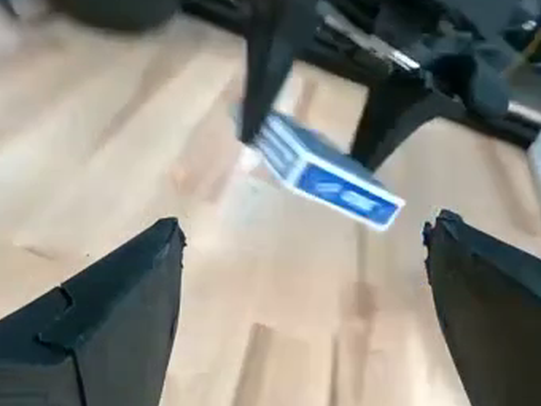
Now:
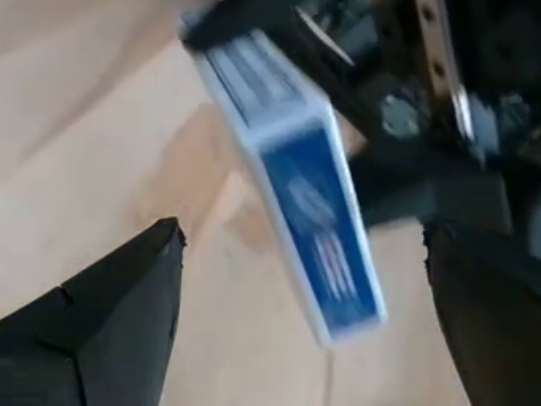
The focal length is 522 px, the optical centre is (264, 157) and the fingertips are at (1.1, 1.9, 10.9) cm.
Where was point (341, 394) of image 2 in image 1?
[376, 263]
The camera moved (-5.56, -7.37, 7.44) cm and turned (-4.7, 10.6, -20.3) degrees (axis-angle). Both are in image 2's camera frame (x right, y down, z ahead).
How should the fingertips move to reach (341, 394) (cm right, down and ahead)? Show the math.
In image 1: (376, 263)
Lens distortion: small
With the camera's turn undone = (376, 263) rotated by (4.7, -10.6, 20.3) degrees = (244, 233)
Disparity in y = 233 − 394 = -161 px
Pixels from centre = 233 − 157 = 76 px
Depth = (focal length × move down − pixels from centre × move ahead) / disparity = (522 × (-7.37) − 76 × 7.44) / (-161) = (-3847.14 − 565.44) / (-161) = -4412.58 / (-161) = 27.4 cm
Right of the camera = (x − centre x) × depth / focal length = (341 − 264) × 27.4 / 522 = 4.0 cm
Down from the camera = (y − centre y) × depth / focal length = (394 − 157) × 27.4 / 522 = 12.4 cm
From the fingertips = (right, down, depth) − fingertips = (4.0, 12.4, 27.4) − (1.1, 1.9, 10.9) = (2.9, 10.5, 16.5) cm
If I closed now, would that point be between the fingertips? no
